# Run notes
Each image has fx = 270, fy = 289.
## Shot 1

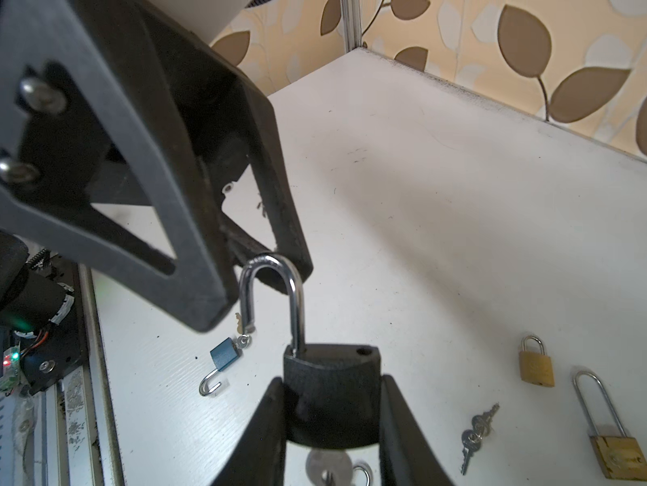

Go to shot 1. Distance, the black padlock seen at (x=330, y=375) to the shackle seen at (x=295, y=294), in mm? 26 mm
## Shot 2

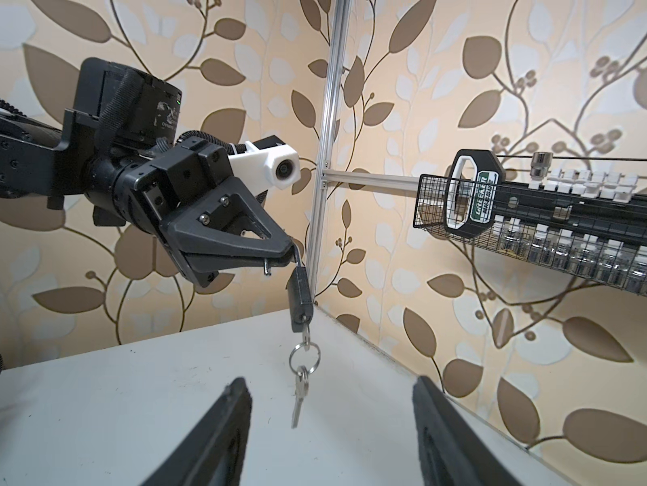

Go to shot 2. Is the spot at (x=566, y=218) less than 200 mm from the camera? no
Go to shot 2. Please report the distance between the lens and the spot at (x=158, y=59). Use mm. 602 mm
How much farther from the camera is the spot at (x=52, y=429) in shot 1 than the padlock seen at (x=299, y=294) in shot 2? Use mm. 134 mm
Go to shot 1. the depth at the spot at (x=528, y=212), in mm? 348 mm
